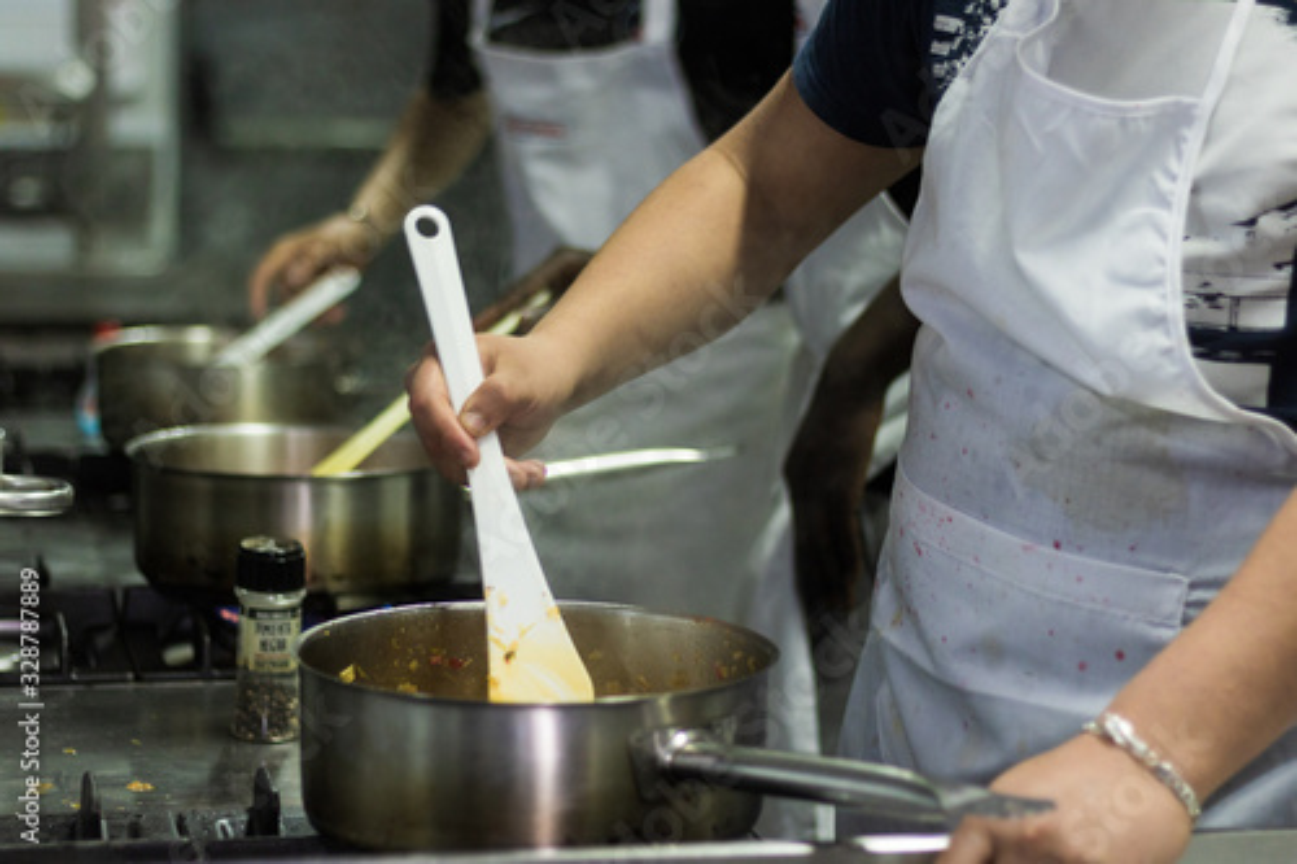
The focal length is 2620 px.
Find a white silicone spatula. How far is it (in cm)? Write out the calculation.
Location: (494, 499)
Opposite edges: (421, 208), (546, 701)
Apparent size = √((546 − 421)² + (701 − 208)²) = 509 px
True size ≈ 30.3 cm
Distance from the camera = focal length × true size / apparent size = 2620 × 30.3 / 509 = 156.0 cm
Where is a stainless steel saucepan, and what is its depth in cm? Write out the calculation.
Location: (564, 753)
Opposite edges: (304, 717), (1046, 805)
Apparent size = √((1046 − 304)² + (805 − 717)²) = 747 px
True size ≈ 39.8 cm
Distance from the camera = focal length × true size / apparent size = 2620 × 39.8 / 747 = 139.6 cm
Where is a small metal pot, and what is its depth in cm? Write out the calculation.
Location: (289, 502)
Opposite edges: (136, 494), (457, 525)
Apparent size = √((457 − 136)² + (525 − 494)²) = 322 px
True size ≈ 23.1 cm
Distance from the camera = focal length × true size / apparent size = 2620 × 23.1 / 322 = 188.0 cm
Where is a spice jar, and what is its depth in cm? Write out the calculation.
Location: (268, 639)
Opposite edges: (263, 740), (271, 538)
Apparent size = √((271 − 263)² + (740 − 538)²) = 202 px
True size ≈ 13.2 cm
Distance from the camera = focal length × true size / apparent size = 2620 × 13.2 / 202 = 171.2 cm
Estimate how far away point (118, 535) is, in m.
2.252
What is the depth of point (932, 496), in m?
1.658
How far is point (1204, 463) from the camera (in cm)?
153.9
